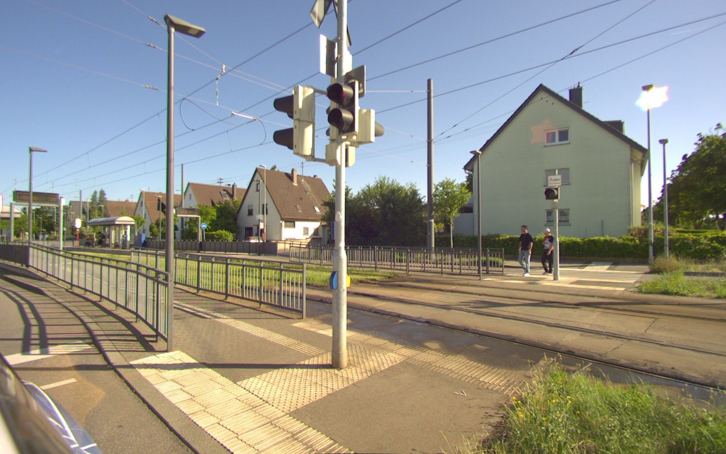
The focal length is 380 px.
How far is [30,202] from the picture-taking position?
49.0 ft

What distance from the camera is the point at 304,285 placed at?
11.2m

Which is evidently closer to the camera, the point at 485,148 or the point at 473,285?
the point at 473,285

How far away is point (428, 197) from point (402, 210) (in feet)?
16.5

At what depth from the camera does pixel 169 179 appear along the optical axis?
5490 mm

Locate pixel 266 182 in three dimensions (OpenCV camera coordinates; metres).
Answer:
(-11.46, -5.31, 47.64)

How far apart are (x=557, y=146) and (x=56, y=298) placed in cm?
2835

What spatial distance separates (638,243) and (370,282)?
15.8 metres

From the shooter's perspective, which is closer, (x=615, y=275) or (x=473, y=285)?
(x=473, y=285)

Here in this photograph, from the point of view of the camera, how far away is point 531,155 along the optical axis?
27.4 m

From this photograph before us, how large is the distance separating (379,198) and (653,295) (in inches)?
816

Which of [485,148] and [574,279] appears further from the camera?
[485,148]

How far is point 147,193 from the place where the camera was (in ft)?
238

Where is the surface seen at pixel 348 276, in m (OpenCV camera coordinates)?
(-0.29, 1.68, 12.78)

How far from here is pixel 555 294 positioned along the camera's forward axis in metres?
9.23

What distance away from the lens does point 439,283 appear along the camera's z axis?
11672mm

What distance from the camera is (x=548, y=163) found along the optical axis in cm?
2672

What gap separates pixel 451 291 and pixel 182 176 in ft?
158

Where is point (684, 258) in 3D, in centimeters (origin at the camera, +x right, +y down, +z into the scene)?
(1596, 157, 1840)

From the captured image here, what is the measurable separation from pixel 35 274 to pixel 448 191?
18.9m

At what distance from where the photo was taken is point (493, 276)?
1347cm

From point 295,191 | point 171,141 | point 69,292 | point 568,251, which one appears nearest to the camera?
point 171,141

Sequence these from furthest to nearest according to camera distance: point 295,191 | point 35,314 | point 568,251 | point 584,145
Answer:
point 295,191 → point 584,145 → point 568,251 → point 35,314
